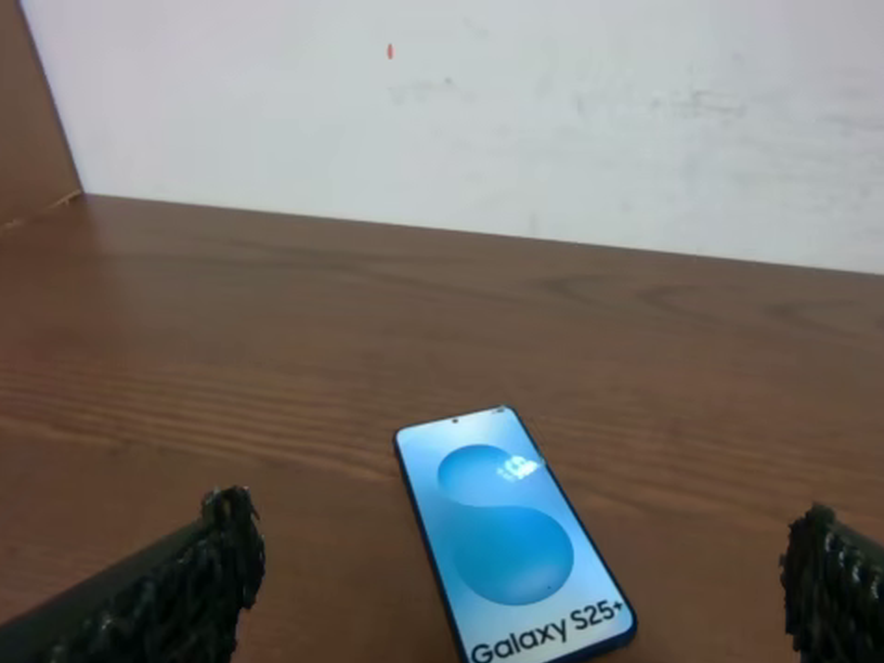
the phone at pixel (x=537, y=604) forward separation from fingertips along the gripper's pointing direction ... 11 centimetres
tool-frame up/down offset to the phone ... 15 centimetres down
